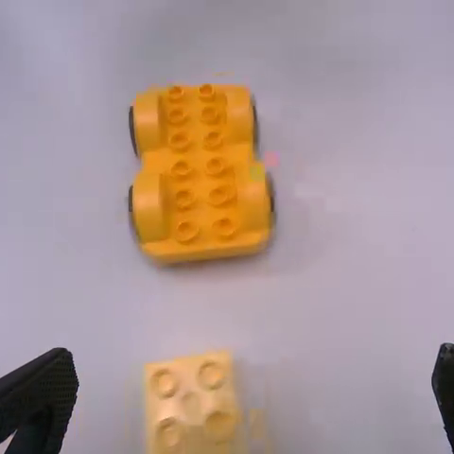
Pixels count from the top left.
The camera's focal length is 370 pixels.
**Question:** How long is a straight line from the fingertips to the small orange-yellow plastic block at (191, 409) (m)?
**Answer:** Roughly 0.046 metres.

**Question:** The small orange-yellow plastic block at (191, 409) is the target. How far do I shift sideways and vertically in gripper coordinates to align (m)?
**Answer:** Left 0.021 metres, then down 0.037 metres.

